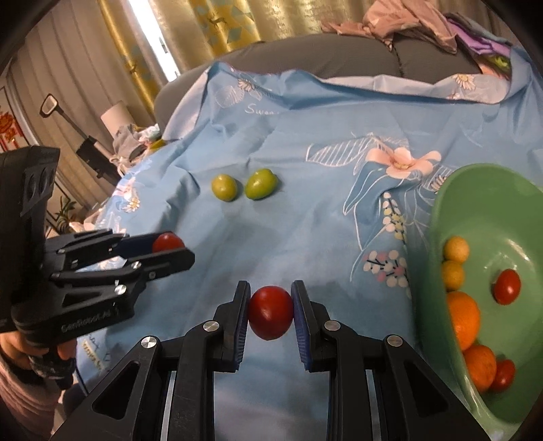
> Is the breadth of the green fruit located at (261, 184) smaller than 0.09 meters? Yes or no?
Yes
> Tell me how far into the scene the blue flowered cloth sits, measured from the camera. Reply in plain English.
0.226 meters.
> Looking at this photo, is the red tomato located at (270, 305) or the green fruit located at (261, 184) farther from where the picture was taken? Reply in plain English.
The green fruit is the farther one.
